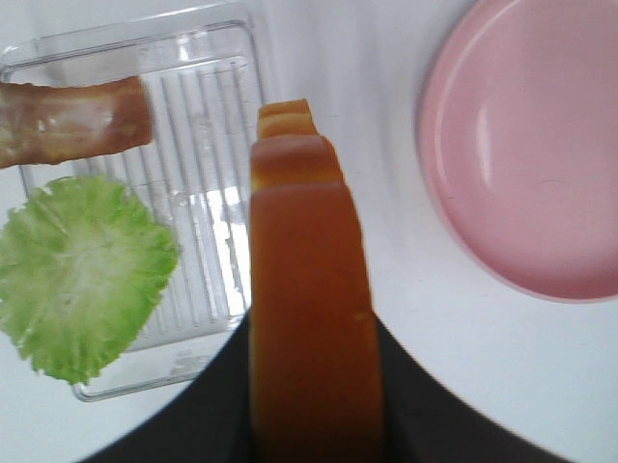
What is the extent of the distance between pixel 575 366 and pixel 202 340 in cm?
25.5

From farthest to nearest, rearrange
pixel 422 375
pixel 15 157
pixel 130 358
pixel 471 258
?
pixel 130 358 > pixel 471 258 > pixel 15 157 > pixel 422 375

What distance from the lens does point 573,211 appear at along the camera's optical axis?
309 mm

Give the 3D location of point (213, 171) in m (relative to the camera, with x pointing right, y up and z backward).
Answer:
(-0.059, 0.025, -0.302)

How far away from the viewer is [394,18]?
29.3 centimetres

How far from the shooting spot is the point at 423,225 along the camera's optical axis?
1.027 ft

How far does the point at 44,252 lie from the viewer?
0.826ft

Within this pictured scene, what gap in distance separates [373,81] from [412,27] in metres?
0.040

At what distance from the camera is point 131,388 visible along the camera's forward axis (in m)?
0.316

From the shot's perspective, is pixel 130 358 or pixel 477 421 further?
pixel 130 358

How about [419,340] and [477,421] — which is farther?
[419,340]

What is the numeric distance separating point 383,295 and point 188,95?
0.180m

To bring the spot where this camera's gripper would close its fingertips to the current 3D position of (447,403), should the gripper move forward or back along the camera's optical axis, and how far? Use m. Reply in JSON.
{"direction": "back", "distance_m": 0.046}

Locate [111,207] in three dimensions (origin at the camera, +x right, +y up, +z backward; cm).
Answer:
(-11.8, 0.2, -29.0)

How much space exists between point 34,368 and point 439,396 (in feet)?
0.743

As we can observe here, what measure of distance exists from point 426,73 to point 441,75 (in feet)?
0.067

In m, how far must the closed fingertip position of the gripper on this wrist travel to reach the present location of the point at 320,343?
0.054

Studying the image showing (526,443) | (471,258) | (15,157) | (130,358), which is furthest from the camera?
(130,358)

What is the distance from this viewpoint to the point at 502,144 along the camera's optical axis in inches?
11.89

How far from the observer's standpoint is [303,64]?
295 millimetres

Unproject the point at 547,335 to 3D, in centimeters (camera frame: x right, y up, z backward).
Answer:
(16.3, -8.5, -32.7)

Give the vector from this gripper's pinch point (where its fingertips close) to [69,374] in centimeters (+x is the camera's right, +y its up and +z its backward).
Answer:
(-12.4, -5.4, -13.0)

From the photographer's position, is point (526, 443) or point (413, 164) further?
point (413, 164)

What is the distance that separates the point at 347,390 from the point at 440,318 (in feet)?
0.894

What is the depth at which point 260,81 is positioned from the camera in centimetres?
29.5

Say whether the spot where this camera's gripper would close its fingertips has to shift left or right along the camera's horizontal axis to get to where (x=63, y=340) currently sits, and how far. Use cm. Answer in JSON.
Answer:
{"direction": "left", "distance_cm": 12.9}

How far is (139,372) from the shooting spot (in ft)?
1.039
